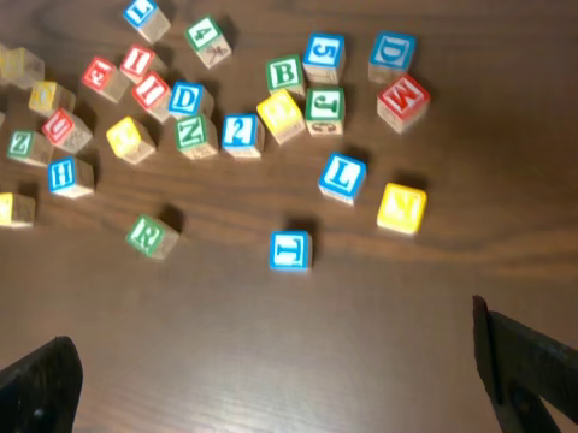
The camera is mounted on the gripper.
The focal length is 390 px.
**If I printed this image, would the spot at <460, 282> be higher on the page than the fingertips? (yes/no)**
Yes.

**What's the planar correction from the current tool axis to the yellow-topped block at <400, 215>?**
Right: 10.2 centimeters, down: 5.2 centimeters.

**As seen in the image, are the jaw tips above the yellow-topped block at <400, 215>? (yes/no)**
No.

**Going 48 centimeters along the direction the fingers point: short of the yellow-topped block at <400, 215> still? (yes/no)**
No.

